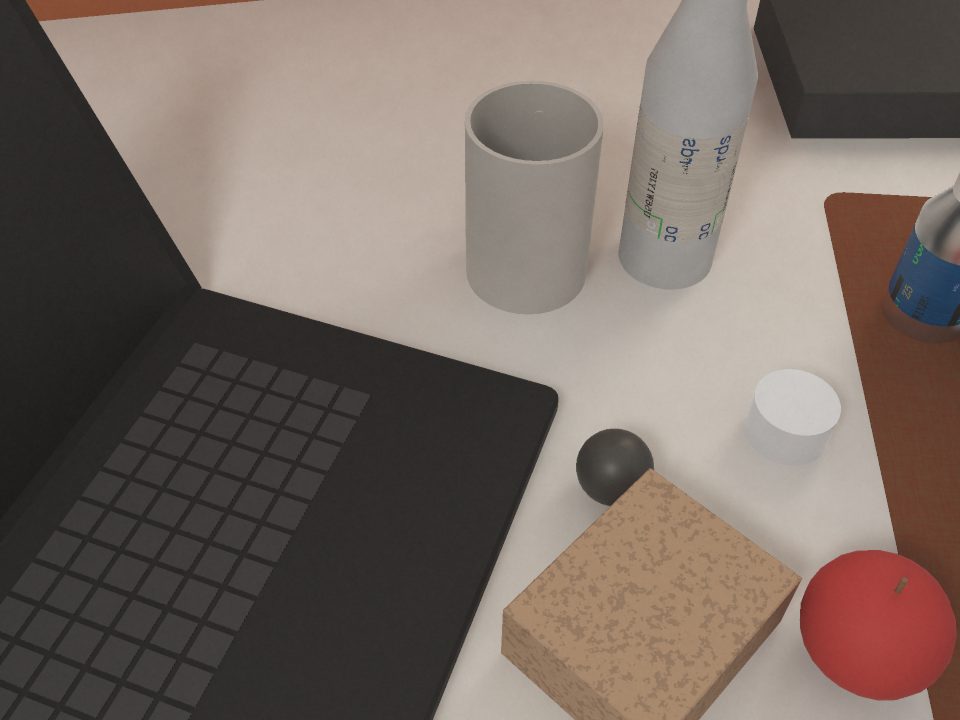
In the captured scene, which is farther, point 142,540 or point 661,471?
point 661,471

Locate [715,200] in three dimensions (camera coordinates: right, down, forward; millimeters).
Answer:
(136, -92, 581)

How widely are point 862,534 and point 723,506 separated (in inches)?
2.77

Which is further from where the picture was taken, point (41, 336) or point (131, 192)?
point (131, 192)

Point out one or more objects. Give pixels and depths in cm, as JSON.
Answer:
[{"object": "laptop", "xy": [218, 463], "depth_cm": 52.8}, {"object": "ball", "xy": [612, 464], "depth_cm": 49.8}]

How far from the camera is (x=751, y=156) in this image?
0.72m

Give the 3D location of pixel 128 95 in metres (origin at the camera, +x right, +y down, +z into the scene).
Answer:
(-0.265, -0.200, 0.762)

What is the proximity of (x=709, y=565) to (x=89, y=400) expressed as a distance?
0.33m

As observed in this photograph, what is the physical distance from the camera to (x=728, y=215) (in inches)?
26.58

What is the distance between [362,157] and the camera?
714 millimetres

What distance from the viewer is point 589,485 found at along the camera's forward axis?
0.51 metres

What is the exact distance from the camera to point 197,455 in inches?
20.86

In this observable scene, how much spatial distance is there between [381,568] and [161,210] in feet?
1.05

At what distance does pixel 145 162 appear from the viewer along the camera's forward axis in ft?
2.33

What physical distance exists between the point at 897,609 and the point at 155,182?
0.53 meters

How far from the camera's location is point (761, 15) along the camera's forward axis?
2.630ft

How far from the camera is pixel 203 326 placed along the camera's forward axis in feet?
1.94

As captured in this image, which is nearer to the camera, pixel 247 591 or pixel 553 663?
pixel 553 663
